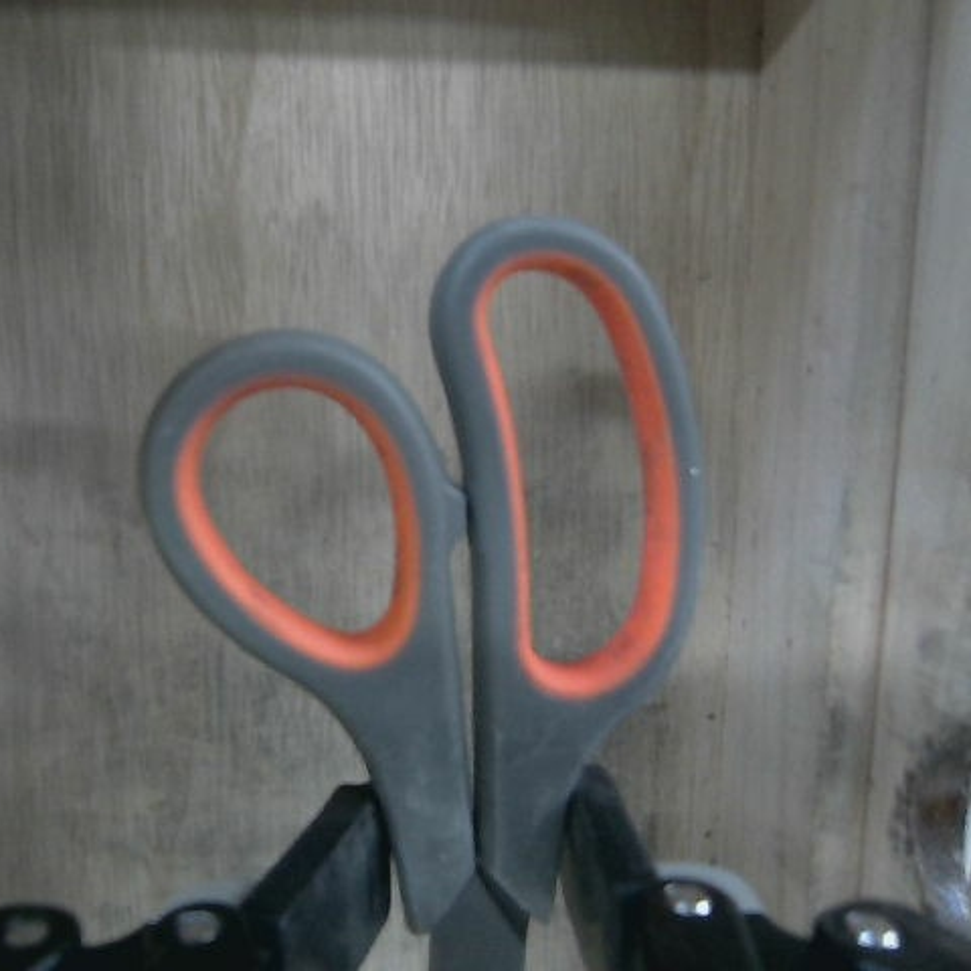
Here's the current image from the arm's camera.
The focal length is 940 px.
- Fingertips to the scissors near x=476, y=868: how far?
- That's about 1.0 in.
